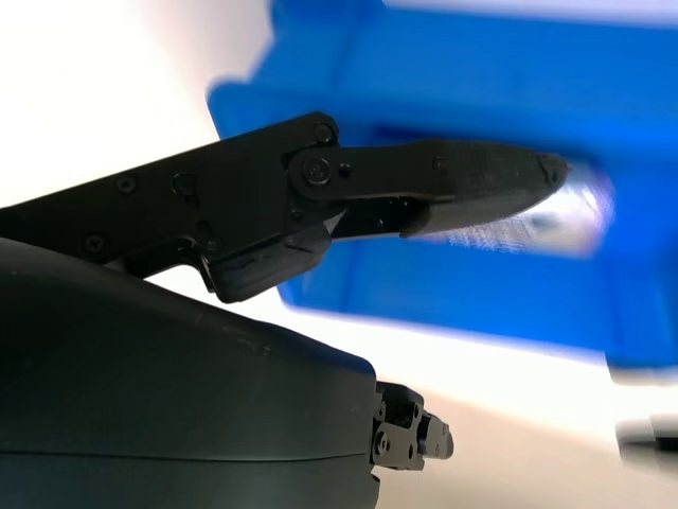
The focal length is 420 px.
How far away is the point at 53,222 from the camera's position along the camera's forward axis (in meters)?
0.069

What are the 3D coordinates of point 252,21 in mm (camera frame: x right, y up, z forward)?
(-42, 103, 183)

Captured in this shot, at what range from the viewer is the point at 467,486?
0.558 meters

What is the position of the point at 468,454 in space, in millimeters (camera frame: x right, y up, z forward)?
(161, -265, 552)

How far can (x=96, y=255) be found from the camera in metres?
0.071

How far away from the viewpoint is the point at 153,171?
7.6 cm

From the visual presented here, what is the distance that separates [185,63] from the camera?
0.206 meters

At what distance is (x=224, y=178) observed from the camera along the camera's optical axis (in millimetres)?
81

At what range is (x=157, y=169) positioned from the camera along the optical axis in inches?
2.99

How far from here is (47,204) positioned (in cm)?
6.9

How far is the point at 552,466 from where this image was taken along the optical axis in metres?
0.551
